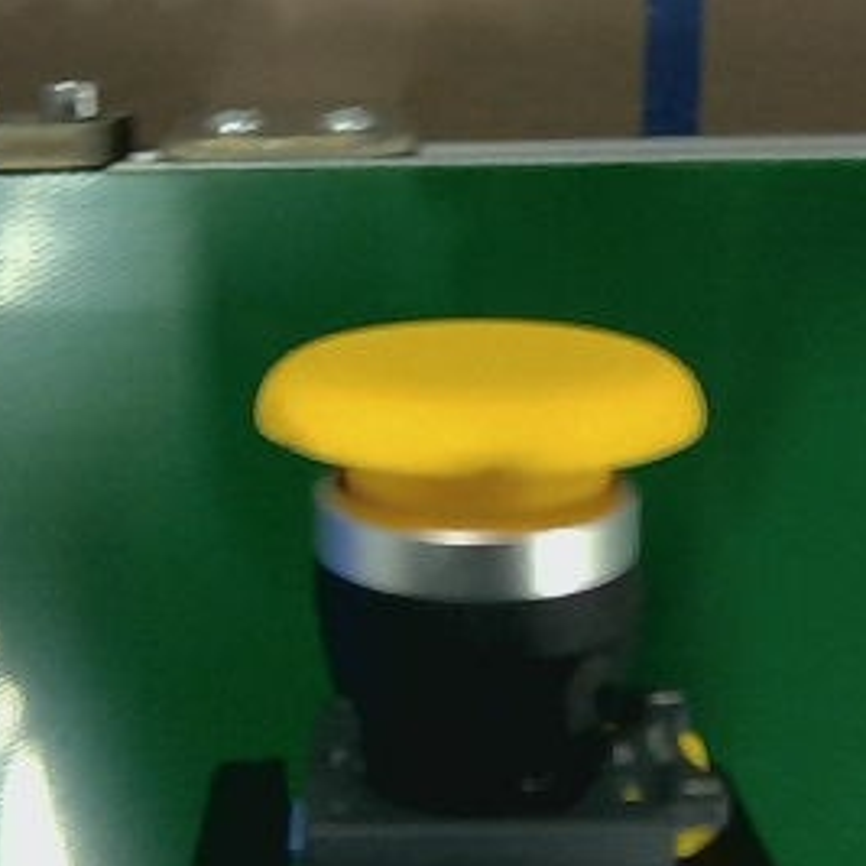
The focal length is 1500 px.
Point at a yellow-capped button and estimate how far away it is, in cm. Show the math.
Location: (455, 420)
Opposite edges: (257, 423), (705, 423)
Size in pixels = 705 - 257 = 448 px
Actual size ≈ 4.5 cm
Depth = focal length · actual size / size in pixels = 1500 · 4.5 / 448 = 15.1 cm
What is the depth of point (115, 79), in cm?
25.9
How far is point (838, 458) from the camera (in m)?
0.202
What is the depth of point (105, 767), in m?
0.211
